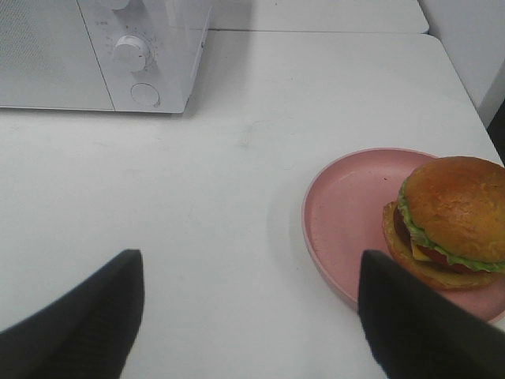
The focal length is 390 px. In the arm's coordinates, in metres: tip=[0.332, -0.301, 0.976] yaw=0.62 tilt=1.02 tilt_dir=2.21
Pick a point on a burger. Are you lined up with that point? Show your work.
Burger: at (454, 220)
Where the gripper would land if lowered straight down: below the picture
Error right in the picture: about 0.162 m
Error up in the picture: about 0.115 m
Picture right, in the arm's axes = (cos(yaw), sin(yaw)) = (cos(0.62), sin(0.62)) = (0.814, 0.581)
Picture up, in the arm's axes = (-sin(yaw), cos(yaw)) = (-0.581, 0.814)
Move = error right * picture right + error up * picture up = 0.162 * (0.814, 0.581) + 0.115 * (-0.581, 0.814) = (0.065, 0.188) m
Target = tip + move = (0.332, -0.301) + (0.065, 0.188) = (0.397, -0.113) m
Length of the move = sqrt(0.065^2 + 0.188^2) = 0.199 m
Lined up (within 0.02 m)? 0.199 >= 0.02, so no
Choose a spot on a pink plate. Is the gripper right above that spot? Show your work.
Pink plate: at (347, 204)
Where the gripper would land if lowered straight down: below the picture
Error right in the picture: about 0.107 m
Error up in the picture: about 0.189 m
Picture right, in the arm's axes = (cos(yaw), sin(yaw)) = (cos(0.62), sin(0.62)) = (0.814, 0.581)
Picture up, in the arm's axes = (-sin(yaw), cos(yaw)) = (-0.581, 0.814)
Move = error right * picture right + error up * picture up = 0.107 * (0.814, 0.581) + 0.189 * (-0.581, 0.814) = (-0.023, 0.216) m
Target = tip + move = (0.332, -0.301) + (-0.023, 0.216) = (0.309, -0.085) m
Length of the move = sqrt((-0.023)^2 + 0.216^2) = 0.217 m
Lined up (within 0.02 m)? 0.217 >= 0.02, so no
